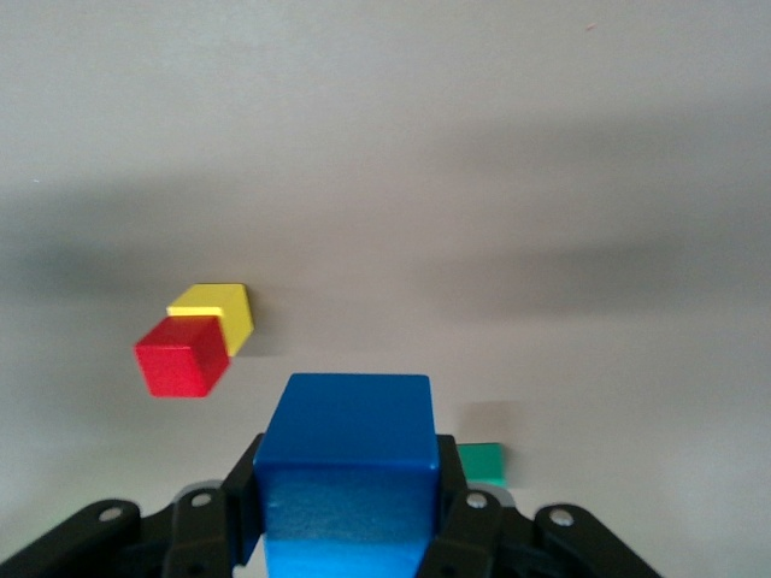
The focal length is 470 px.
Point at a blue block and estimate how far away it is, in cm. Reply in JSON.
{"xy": [346, 460], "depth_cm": 12.6}
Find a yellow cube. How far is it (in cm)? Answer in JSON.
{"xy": [223, 300], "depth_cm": 40.1}
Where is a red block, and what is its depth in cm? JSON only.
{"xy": [183, 358], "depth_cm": 35.0}
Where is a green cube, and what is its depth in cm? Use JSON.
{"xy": [480, 458], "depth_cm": 46.3}
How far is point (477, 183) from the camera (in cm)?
36.6
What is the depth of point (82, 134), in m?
0.385
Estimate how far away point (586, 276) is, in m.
0.389
